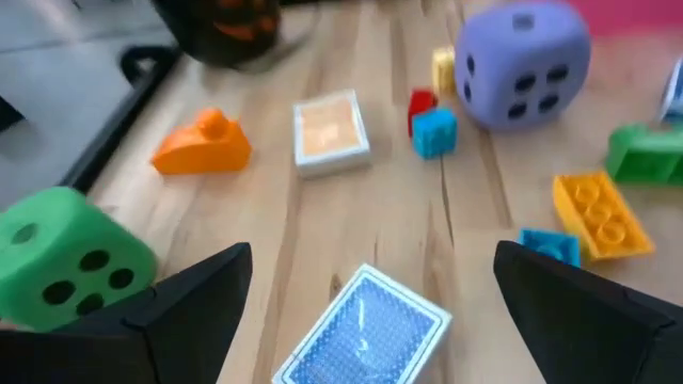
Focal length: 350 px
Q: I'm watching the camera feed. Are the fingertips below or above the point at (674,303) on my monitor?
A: above
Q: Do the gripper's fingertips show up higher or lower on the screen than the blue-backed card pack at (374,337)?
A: higher
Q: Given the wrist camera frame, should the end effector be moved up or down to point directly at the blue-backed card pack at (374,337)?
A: down
